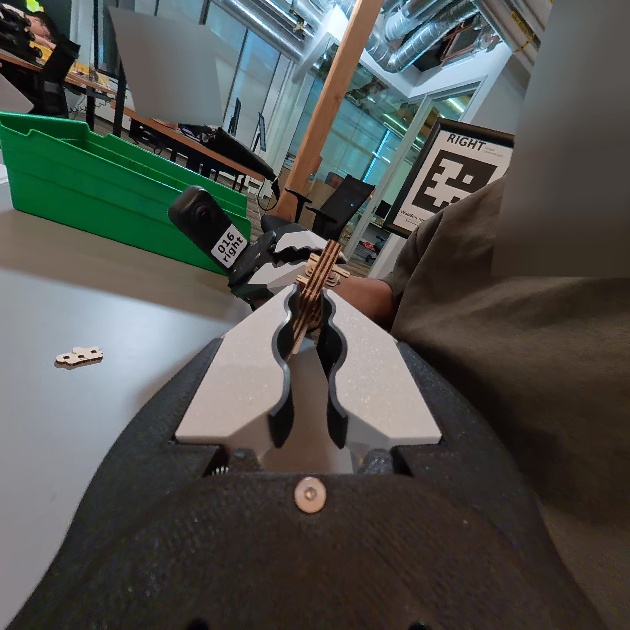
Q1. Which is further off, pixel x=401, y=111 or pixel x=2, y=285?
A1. pixel x=401, y=111

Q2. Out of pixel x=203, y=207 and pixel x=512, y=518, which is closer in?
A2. pixel x=512, y=518

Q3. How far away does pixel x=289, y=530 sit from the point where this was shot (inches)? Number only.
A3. 1.8

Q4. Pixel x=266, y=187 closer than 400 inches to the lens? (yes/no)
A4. yes

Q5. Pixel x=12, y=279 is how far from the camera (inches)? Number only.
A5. 9.3

